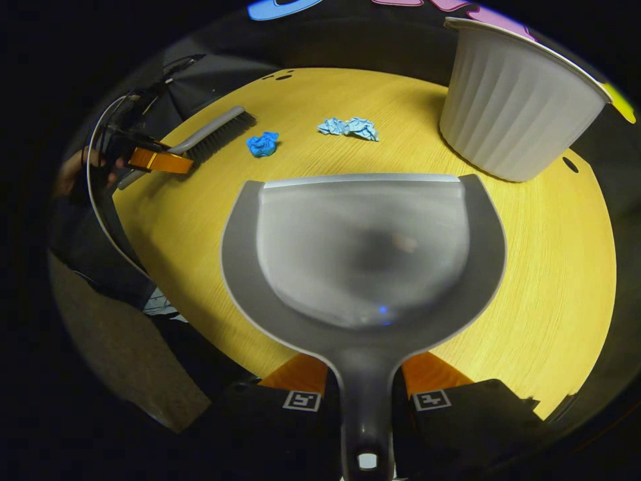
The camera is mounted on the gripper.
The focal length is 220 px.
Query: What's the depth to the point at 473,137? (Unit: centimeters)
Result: 20.9 cm
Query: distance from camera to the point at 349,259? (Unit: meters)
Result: 0.169 m
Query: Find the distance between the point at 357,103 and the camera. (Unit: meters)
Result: 0.363 m
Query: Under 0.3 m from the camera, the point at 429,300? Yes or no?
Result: yes
